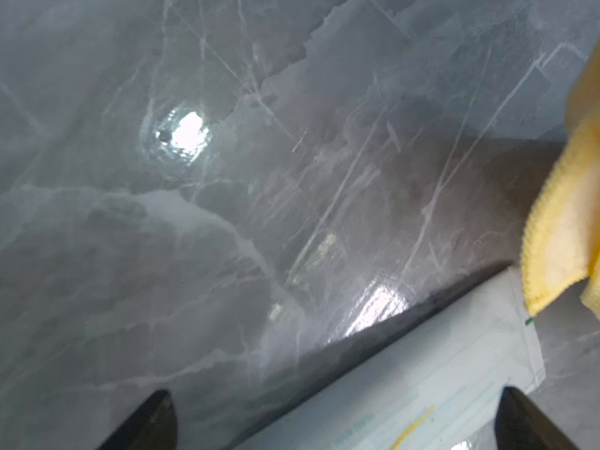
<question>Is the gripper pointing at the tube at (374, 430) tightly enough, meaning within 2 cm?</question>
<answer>no</answer>
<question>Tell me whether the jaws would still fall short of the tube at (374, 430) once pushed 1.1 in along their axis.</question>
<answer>no</answer>
